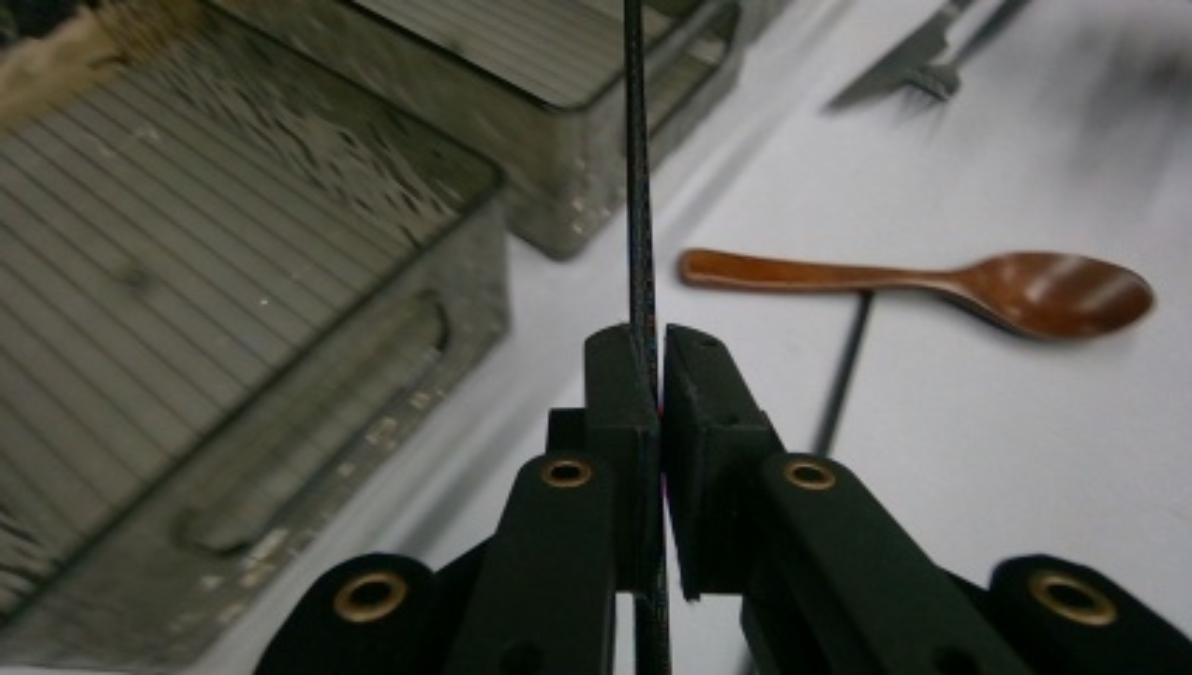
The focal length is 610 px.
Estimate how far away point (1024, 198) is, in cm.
28.5
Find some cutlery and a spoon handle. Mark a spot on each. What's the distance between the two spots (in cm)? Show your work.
Cutlery: pixel (1058, 296), depth: about 23.6 cm
Spoon handle: pixel (709, 268), depth: about 24.4 cm
Difference in the image plane: about 13.5 cm
Depth difference = 24.4 - 23.6 = 0.8 cm
Distance = sqrt(difference in the image plane^2 + depth difference^2) = sqrt(13.5^2 + 0.8^2) = 13.5 cm
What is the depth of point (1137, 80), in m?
0.334
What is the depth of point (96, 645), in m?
0.134
